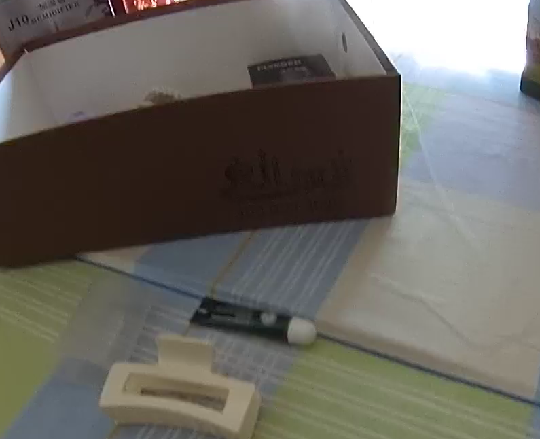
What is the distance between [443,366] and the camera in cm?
28.3

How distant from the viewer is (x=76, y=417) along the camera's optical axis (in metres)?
0.28

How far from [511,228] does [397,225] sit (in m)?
0.09

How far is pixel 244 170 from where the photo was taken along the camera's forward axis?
352 millimetres

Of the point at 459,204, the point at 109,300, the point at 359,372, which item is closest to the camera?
the point at 359,372

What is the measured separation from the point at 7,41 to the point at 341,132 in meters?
0.40

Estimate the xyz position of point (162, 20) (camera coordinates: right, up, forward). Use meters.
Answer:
(-0.107, 0.218, 0.507)

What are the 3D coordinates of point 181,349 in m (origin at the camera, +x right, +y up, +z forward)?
(-0.049, -0.072, 0.273)

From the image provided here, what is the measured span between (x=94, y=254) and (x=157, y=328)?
0.10 meters

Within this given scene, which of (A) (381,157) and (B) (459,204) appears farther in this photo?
(B) (459,204)

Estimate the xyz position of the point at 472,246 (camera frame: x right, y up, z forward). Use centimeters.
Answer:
(14.8, -1.4, 35.4)

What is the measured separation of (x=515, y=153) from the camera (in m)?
0.44

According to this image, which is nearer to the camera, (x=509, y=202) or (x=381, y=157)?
(x=381, y=157)

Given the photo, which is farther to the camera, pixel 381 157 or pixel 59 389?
pixel 381 157

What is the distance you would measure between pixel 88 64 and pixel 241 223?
29.4 centimetres

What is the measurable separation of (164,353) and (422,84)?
425mm

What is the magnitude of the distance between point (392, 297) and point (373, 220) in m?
0.08

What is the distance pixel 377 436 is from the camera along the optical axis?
0.838 feet

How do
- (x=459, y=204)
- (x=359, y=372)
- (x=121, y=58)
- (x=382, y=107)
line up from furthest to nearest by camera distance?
(x=121, y=58)
(x=459, y=204)
(x=382, y=107)
(x=359, y=372)

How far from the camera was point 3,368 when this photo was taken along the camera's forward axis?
31.7 cm

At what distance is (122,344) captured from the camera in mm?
321

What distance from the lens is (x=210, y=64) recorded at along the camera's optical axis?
548mm

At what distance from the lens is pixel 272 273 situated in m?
0.35
